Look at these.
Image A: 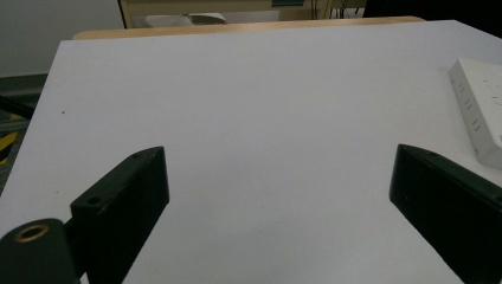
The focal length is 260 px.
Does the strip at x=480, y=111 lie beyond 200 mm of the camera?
Yes
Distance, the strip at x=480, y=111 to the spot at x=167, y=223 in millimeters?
326
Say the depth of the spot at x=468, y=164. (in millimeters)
239
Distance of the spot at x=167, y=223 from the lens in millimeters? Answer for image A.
175
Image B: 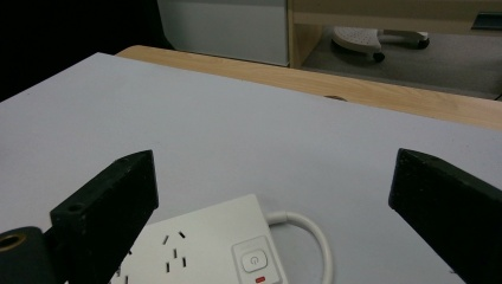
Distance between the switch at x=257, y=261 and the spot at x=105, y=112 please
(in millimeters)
347
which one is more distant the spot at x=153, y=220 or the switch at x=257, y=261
spot at x=153, y=220
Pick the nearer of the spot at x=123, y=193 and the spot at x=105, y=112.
spot at x=123, y=193
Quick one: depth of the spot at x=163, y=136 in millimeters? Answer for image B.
344
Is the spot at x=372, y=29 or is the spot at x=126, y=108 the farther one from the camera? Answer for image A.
spot at x=372, y=29
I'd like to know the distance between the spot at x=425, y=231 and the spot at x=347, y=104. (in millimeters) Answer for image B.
289
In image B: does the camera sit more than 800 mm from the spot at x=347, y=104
No
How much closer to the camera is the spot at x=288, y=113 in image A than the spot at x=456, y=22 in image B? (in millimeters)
738
